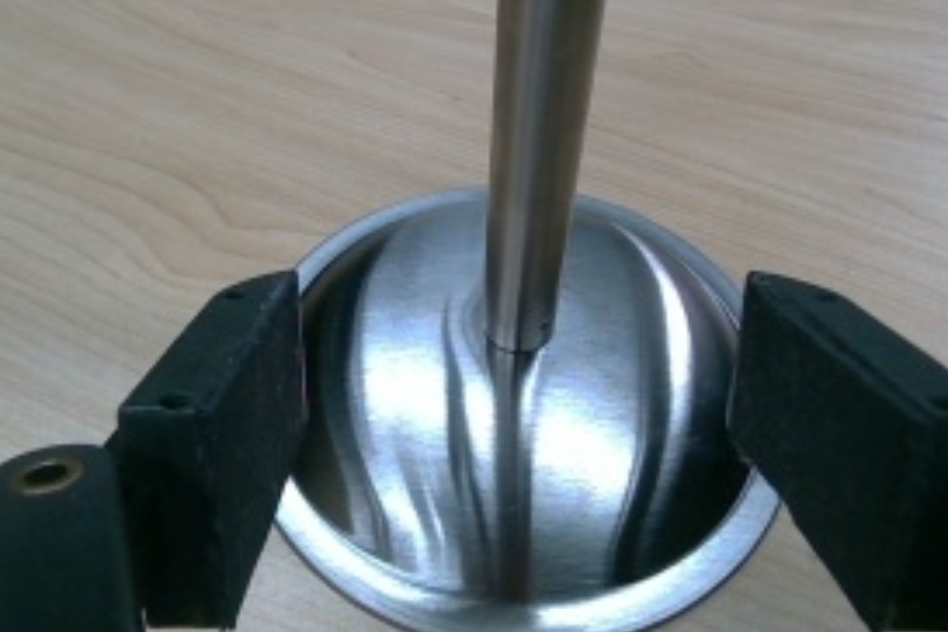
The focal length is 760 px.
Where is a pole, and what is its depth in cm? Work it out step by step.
Location: (550, 67)
Edge pixels: (495, 101), (588, 107)
Size in the image = sqrt((588 - 495)**2 + (107 - 101)**2) = 93 px
Real size ~ 1.7 cm
Depth = focal length * real size / size in the image = 760 * 1.7 / 93 = 13.9 cm
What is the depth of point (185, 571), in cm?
7.0
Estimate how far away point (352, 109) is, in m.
0.292
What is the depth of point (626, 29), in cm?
33.1
